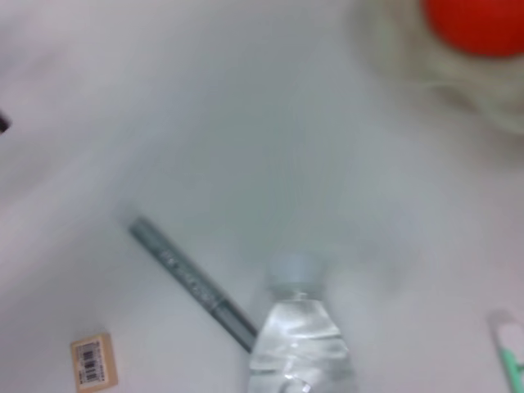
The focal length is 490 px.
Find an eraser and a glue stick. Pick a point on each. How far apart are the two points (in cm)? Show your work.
Eraser: at (93, 359), depth ≈ 30.6 cm
Glue stick: at (192, 282), depth ≈ 31.5 cm
Difference across the image ≈ 7.4 cm
Depth difference = 31.5 - 30.6 = 0.9 cm
Straight-line distance = √(difference across the image² + depth difference²) = √(7.4² + 0.9²) = 7.5 cm
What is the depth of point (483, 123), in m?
0.322
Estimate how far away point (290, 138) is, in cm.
34.0
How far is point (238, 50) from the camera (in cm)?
36.8
